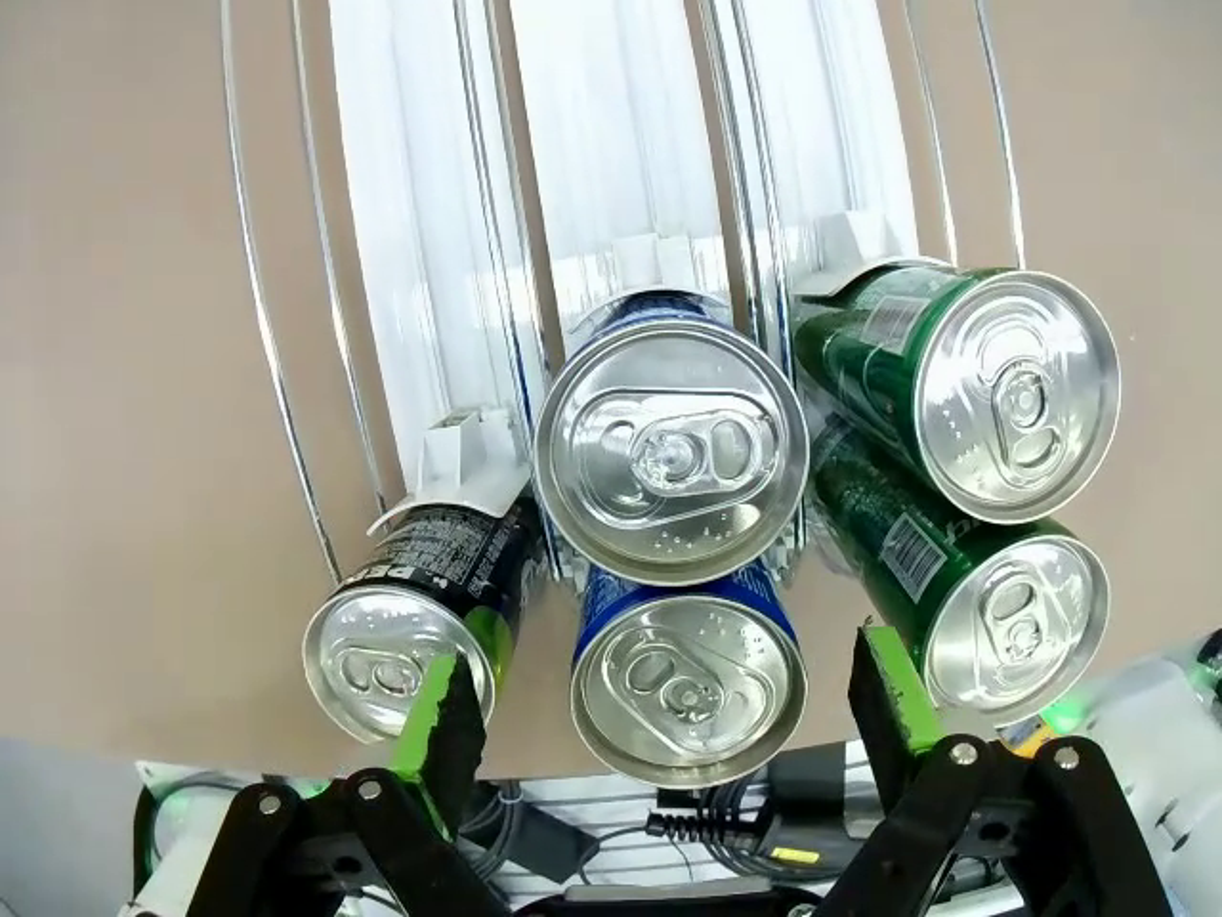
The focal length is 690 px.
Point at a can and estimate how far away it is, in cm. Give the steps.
Location: (690, 677)
Edges: (572, 680), (805, 672)
Span in the image = sqrt((805 - 572)**2 + (680 - 672)**2) = 233 px
Actual span ~ 5.0 cm
Depth = focal length * actual span / span in the image = 690 * 5.0 / 233 = 14.8 cm
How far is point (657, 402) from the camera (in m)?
0.124
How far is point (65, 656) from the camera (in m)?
0.330
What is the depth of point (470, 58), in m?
0.225
